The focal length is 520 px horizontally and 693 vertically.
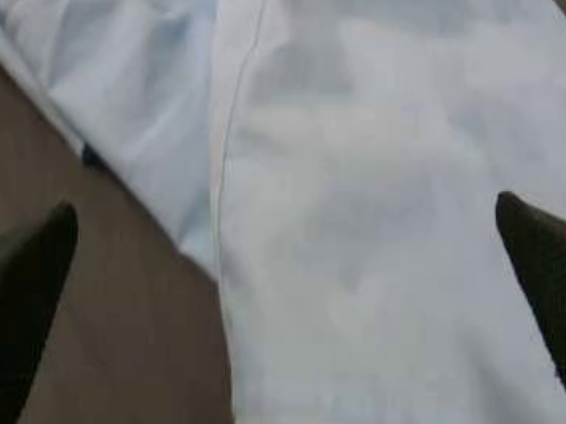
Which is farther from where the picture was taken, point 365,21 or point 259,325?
point 365,21

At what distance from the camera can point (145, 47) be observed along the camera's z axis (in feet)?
0.880

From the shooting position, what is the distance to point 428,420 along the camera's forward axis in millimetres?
182

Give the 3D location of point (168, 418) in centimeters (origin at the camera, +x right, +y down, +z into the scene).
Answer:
(-5.0, 6.6, 21.8)

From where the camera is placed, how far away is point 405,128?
9.27 inches

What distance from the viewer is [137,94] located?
10.26 inches

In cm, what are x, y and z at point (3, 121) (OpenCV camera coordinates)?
(-15.6, -3.8, 27.7)

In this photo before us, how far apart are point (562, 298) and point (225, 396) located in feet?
0.496

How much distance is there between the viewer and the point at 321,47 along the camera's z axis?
0.247 metres

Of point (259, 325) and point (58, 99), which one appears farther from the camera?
point (58, 99)

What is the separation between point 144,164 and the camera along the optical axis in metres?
0.251

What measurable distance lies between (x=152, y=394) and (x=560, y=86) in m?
0.225

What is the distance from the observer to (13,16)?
26.5 centimetres

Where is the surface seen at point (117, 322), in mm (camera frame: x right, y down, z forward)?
(-77, 39, 235)

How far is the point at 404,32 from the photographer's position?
265 mm

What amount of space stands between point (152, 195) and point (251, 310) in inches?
3.34

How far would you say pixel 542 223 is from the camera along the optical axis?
10.9 cm

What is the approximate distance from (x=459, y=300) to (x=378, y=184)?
0.047m

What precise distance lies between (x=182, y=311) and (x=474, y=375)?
0.412 feet

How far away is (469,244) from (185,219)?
0.414 ft
